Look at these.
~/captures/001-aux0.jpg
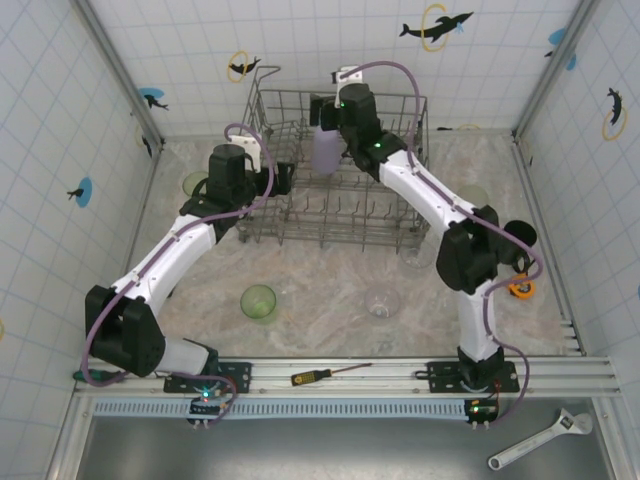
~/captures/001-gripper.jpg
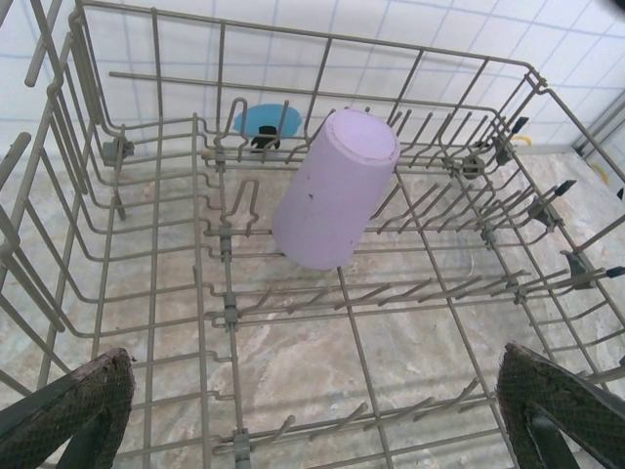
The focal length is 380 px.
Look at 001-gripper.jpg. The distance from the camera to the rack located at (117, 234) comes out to 0.385 metres.
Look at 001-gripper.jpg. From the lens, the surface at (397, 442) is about 0.329 metres away.
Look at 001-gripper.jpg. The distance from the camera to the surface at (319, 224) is 0.314 metres.
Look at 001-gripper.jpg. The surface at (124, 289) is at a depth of 0.354 metres.
